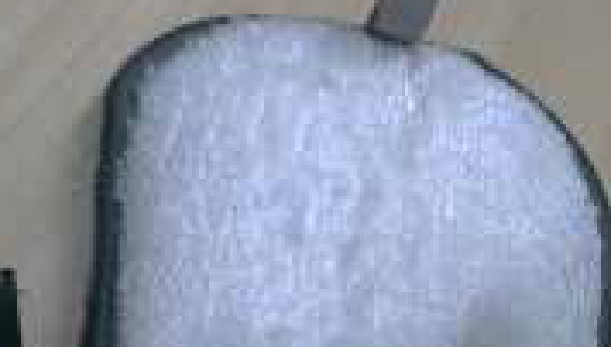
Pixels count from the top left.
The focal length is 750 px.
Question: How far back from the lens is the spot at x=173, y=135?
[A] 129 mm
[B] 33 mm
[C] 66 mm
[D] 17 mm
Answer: A

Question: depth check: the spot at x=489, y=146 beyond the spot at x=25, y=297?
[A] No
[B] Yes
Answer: B

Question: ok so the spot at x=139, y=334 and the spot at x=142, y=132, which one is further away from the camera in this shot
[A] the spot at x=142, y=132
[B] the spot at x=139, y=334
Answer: A

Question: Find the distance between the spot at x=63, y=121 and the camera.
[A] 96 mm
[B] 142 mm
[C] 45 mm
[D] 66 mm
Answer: B

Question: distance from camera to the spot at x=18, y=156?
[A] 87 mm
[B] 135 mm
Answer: B

